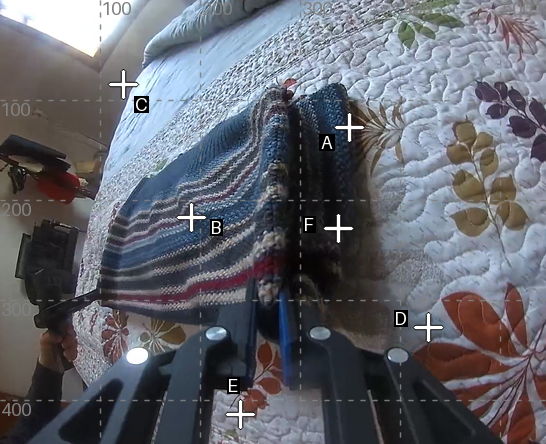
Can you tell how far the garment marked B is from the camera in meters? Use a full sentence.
From the lens, the garment marked B is about 0.302 m away.
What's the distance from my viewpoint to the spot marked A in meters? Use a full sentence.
From the viewpoint of this photo, the spot marked A is 0.203 m away.
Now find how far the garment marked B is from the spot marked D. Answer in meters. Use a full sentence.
From the spot marked D to the garment marked B it is 0.275 m.
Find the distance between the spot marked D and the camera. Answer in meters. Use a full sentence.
The estimated depth of the spot marked D from the camera is 0.129 m.
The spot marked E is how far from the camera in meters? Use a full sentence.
In camera coordinates, the spot marked E has a depth of 0.202 m.
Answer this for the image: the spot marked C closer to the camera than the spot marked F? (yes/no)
No.
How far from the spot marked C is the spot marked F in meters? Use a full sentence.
Measured point to point, the spot marked F and the spot marked C are 2.535 m apart.
